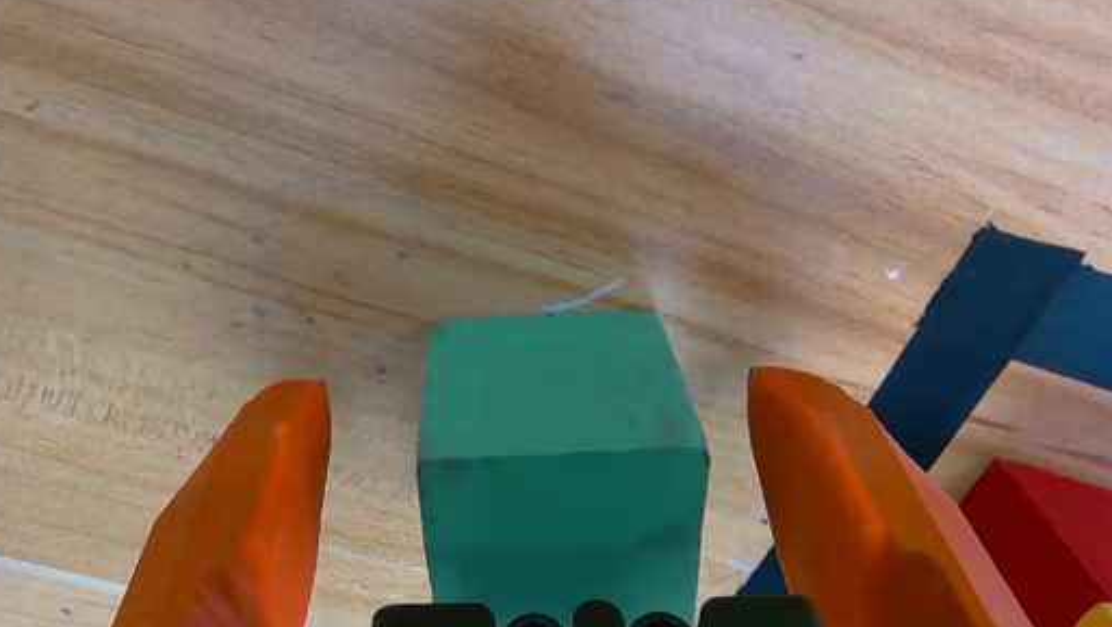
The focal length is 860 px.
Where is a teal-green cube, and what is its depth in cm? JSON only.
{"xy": [560, 439], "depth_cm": 11.4}
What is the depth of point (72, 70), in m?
0.13
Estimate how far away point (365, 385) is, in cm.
15.7
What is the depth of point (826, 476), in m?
0.11
